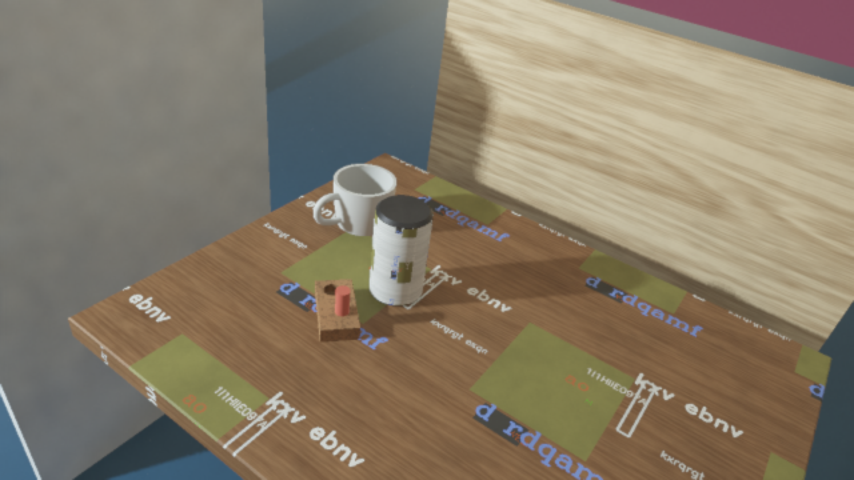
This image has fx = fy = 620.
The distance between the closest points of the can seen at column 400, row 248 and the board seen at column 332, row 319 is 0.022 m.
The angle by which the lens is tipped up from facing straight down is 54 deg.
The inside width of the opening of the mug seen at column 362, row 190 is 0.076 m.
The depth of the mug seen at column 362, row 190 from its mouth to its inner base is 0.064 m.
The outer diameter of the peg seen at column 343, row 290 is 0.016 m.
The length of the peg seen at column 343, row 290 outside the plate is 0.032 m.
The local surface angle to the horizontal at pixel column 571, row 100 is 90 deg.
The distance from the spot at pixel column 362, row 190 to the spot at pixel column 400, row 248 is 0.228 m.
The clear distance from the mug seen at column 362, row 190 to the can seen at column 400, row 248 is 0.077 m.
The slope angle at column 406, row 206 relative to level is 0 deg.
